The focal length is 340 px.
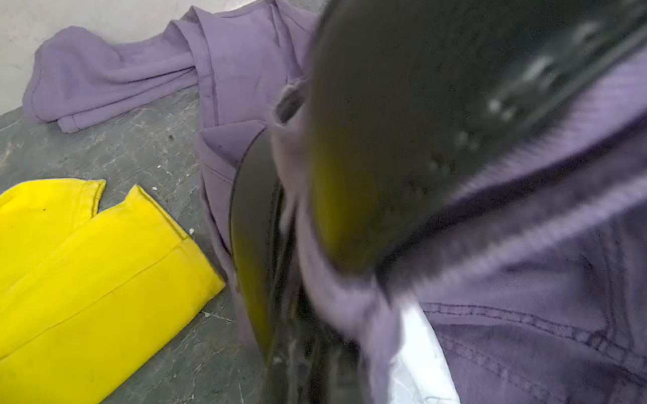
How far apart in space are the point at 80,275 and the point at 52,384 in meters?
0.080

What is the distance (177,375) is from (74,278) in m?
0.132

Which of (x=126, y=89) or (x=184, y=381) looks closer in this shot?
(x=184, y=381)

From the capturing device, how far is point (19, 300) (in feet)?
1.000

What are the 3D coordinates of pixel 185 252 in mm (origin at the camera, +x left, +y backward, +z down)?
(129, -317, 42)

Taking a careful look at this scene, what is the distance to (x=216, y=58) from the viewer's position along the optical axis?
408mm

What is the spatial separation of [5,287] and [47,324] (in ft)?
0.205

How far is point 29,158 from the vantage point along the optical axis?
382 mm

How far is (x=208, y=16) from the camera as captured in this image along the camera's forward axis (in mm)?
415

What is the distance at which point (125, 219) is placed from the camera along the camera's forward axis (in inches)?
13.32

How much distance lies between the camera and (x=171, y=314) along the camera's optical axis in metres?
0.299

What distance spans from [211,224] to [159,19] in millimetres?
330

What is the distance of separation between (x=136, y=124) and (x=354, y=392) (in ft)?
1.394

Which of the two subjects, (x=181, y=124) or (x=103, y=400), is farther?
(x=181, y=124)

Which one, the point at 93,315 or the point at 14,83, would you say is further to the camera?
the point at 14,83

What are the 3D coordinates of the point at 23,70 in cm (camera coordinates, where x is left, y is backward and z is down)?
(39.3, -40.9, -16.1)

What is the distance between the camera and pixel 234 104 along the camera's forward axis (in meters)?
0.406

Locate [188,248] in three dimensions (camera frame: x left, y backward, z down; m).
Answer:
(0.126, -0.318, 0.039)

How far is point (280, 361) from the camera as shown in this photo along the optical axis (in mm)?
79

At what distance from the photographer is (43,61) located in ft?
1.265

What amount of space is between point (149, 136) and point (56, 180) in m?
0.103

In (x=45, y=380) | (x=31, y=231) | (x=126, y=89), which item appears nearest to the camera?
(x=45, y=380)

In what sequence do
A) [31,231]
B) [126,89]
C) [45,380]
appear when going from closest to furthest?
[45,380], [31,231], [126,89]
